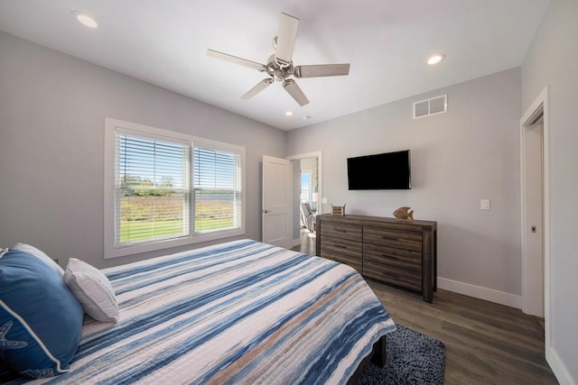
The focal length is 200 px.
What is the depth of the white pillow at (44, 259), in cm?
101.1
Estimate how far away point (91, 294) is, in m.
0.911
